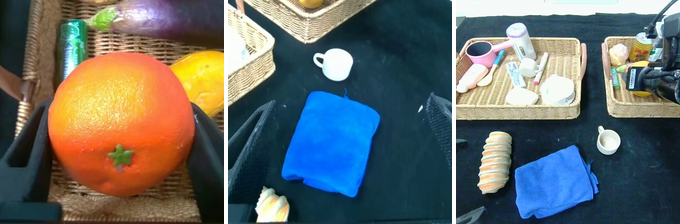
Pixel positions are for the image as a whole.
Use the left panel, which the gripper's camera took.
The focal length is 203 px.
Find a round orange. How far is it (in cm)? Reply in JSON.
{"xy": [121, 121], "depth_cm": 8.0}
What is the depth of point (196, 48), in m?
0.22
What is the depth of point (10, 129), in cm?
21.6
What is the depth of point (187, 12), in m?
0.19
